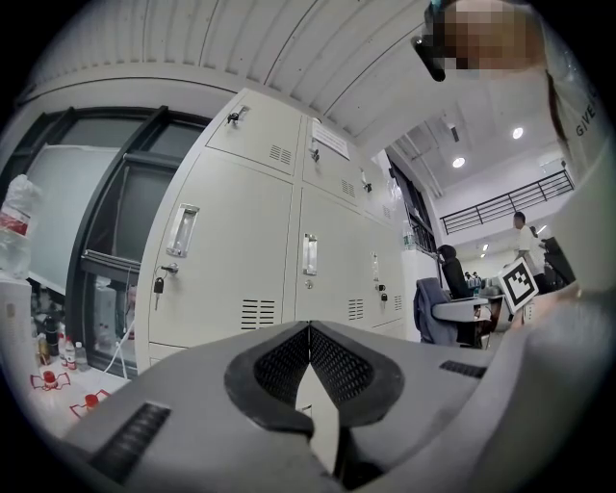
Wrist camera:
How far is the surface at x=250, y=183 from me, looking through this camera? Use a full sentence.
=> The camera sees the surface at x=250, y=183 at a depth of 33.7 cm.
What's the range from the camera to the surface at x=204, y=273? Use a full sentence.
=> Seen from the camera, the surface at x=204, y=273 lies at a depth of 23.9 cm.
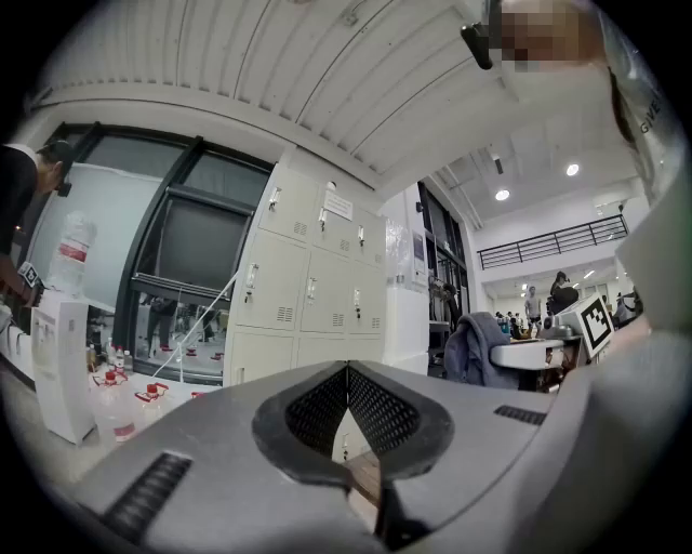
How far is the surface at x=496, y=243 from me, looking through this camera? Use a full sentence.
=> The camera sees the surface at x=496, y=243 at a depth of 407.1 cm.
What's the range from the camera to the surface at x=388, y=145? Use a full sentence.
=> Seen from the camera, the surface at x=388, y=145 lies at a depth of 155.8 cm.
